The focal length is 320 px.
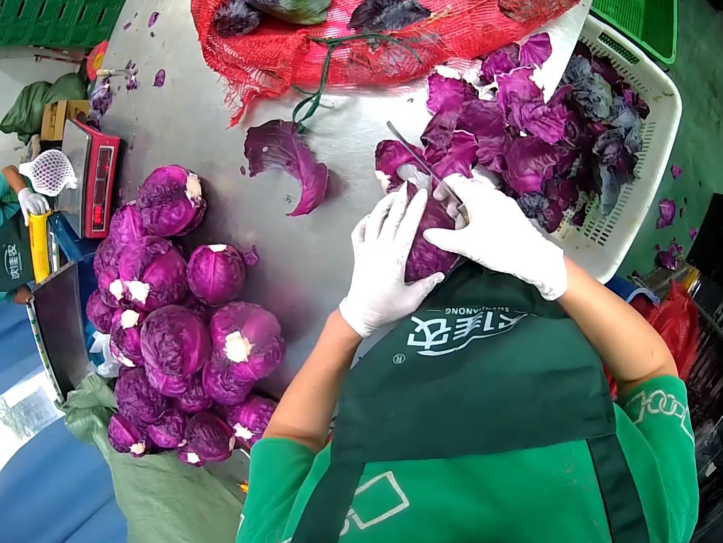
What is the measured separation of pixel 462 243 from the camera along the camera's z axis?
28.4 centimetres

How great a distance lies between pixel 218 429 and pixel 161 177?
1.560 feet

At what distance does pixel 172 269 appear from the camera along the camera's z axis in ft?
1.482

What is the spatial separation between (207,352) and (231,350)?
41 mm

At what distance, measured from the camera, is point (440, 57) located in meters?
0.315

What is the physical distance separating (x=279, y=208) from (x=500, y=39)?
1.354ft

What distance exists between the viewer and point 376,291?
0.335 m

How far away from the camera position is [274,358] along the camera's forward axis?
478mm

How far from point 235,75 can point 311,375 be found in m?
0.428

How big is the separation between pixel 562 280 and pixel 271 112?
46.2cm

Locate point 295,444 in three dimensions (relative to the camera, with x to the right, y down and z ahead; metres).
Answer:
(-0.069, 0.185, 0.295)

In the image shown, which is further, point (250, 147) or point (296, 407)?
point (250, 147)

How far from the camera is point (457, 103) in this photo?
0.336 meters

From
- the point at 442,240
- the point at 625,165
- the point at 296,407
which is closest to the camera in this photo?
the point at 442,240

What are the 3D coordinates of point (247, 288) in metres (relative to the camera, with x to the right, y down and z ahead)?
(-0.209, 0.031, 0.554)

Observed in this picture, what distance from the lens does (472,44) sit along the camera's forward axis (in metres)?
0.285

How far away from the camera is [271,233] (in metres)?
0.510

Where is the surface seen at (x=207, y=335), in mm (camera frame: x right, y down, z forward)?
(-239, 101, 442)

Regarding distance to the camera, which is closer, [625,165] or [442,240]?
[442,240]

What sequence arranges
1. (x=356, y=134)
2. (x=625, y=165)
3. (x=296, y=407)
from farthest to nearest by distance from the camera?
1. (x=625, y=165)
2. (x=356, y=134)
3. (x=296, y=407)

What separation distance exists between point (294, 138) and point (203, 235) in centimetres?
27.0

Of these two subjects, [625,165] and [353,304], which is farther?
[625,165]

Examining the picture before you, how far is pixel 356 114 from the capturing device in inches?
16.15
